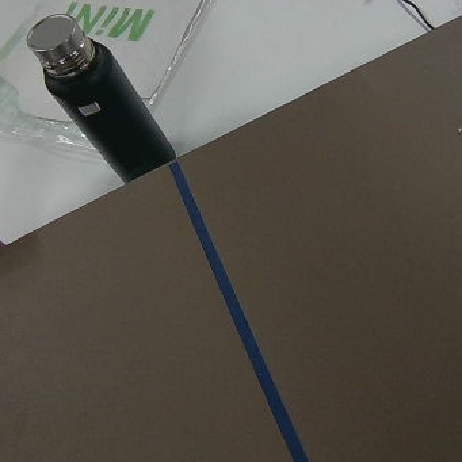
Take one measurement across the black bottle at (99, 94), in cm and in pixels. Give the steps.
Real size ≈ 6.6 cm
Edge pixels: (68, 115), (126, 77)
Size in the image = √((126 − 68)² + (115 − 77)²) = 69 px
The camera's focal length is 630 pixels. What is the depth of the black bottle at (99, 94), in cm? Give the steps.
Distance = focal length × real size ÷ size in the image = 630 × 6.6 ÷ 69 = 60.3 cm
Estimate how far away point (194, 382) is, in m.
0.499
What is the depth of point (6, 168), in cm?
80.6
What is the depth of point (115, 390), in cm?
50.9
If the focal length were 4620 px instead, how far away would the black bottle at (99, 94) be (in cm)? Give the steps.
Distance = focal length × real size ÷ size in the image = 4620 × 6.6 ÷ 69 = 441.9 cm
